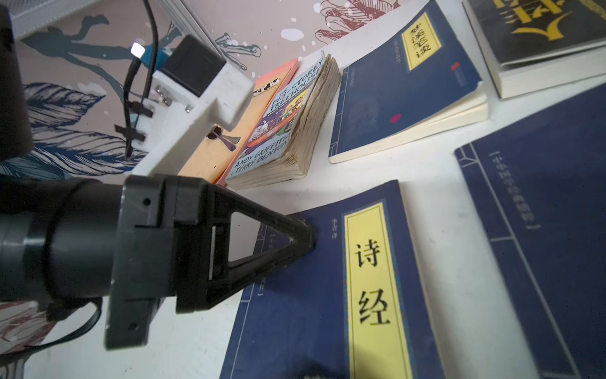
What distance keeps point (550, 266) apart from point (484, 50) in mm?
162

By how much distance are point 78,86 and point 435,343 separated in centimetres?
80.2

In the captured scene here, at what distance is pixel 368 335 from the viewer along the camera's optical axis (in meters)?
0.10

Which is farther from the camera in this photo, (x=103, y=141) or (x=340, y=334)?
(x=103, y=141)

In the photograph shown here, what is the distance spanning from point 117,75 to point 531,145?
2.648ft

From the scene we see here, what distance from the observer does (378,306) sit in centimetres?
10.7

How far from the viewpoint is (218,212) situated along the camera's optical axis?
0.418 ft

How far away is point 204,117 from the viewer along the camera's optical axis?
0.13 metres

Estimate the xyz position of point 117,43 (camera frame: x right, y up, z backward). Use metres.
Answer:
(-0.473, 0.353, -0.550)

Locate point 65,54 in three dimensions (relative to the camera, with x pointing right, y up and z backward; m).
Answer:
(-0.545, 0.294, -0.492)

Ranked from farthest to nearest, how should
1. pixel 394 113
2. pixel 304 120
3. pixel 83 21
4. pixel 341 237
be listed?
pixel 83 21 → pixel 304 120 → pixel 394 113 → pixel 341 237

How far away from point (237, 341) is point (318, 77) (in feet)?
0.92

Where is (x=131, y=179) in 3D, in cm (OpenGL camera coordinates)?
(-8.0, 0.4, -10.1)

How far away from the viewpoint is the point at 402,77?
209mm

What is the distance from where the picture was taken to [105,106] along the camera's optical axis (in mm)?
567

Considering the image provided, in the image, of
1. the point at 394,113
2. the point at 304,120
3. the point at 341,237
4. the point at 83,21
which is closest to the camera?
the point at 341,237

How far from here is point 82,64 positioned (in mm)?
518

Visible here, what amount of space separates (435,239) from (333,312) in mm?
69

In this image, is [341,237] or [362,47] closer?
[341,237]

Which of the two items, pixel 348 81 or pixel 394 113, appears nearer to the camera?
pixel 394 113

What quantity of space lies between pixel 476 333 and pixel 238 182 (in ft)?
0.84

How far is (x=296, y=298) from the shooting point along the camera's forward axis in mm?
141

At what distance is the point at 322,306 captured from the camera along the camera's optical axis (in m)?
0.13
